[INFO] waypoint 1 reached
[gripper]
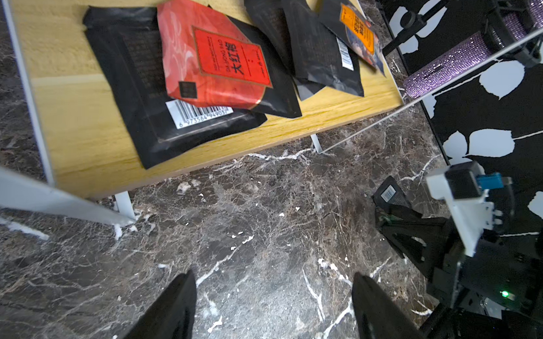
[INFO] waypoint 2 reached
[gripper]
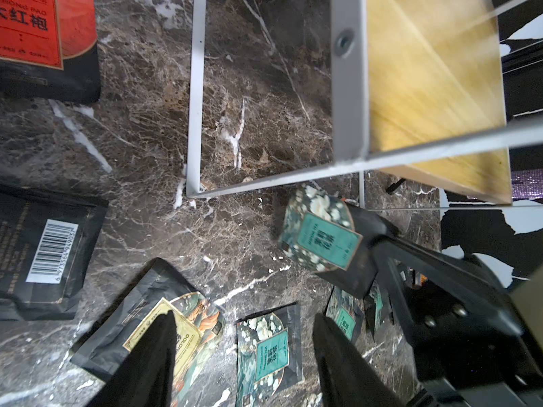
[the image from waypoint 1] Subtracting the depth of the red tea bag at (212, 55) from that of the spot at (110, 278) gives 96 millimetres.
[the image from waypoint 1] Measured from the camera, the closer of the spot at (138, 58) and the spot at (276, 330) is the spot at (138, 58).
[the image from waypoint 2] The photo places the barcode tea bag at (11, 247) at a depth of 120 millimetres.
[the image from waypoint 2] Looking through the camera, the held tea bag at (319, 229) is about 201 millimetres away.
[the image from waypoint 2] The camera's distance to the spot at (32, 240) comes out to 126 millimetres.
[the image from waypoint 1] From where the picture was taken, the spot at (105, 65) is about 121 millimetres away.
